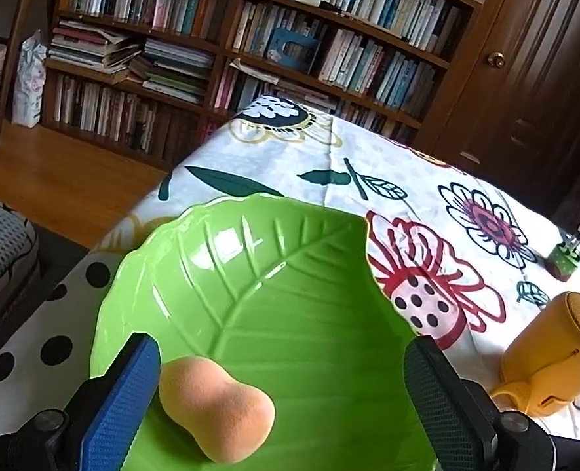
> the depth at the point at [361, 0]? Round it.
about 1.2m
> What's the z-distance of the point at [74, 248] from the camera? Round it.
about 0.8m
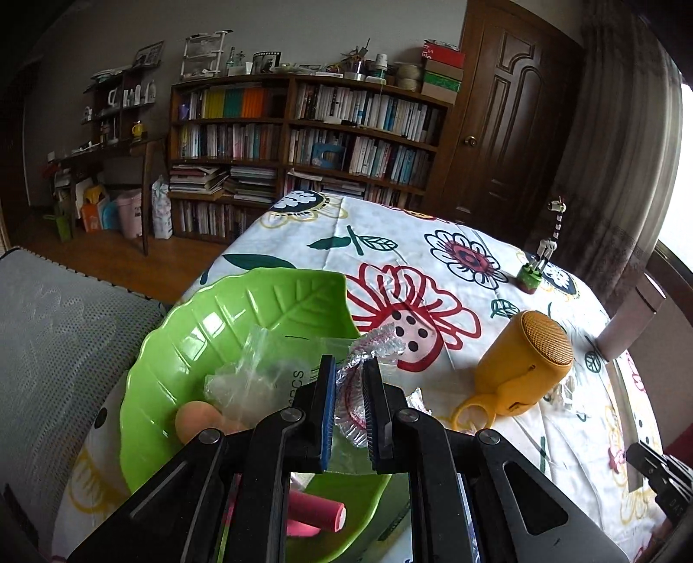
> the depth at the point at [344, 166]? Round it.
about 1.3m
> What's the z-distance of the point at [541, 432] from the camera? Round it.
about 0.2m
